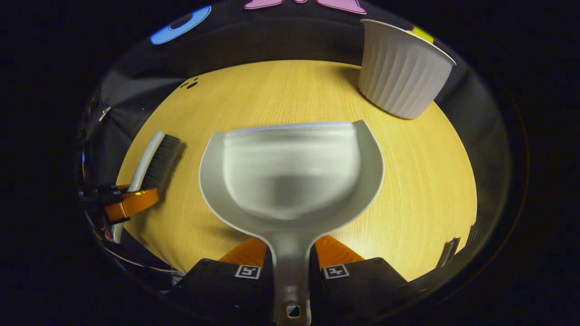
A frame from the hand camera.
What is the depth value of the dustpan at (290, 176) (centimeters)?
17.3
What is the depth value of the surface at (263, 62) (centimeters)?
40.5
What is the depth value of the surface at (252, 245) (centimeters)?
10.3
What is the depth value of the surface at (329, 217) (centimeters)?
13.6
